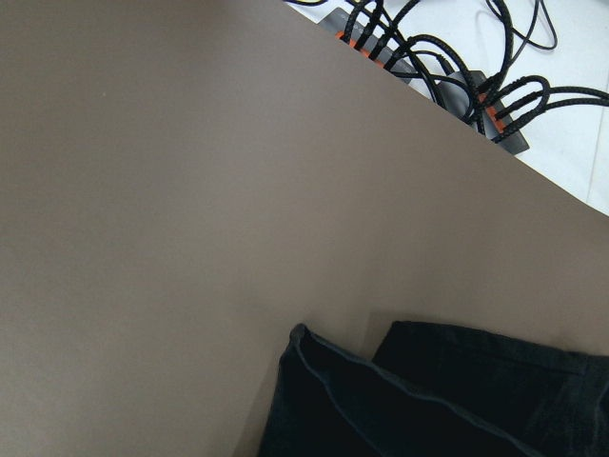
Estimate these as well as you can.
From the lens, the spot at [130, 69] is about 261 mm away.
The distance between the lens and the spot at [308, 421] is 229 mm.
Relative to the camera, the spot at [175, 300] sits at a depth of 227 mm.
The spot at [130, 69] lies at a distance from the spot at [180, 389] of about 184 mm.
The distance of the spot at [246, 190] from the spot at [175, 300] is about 75 mm.
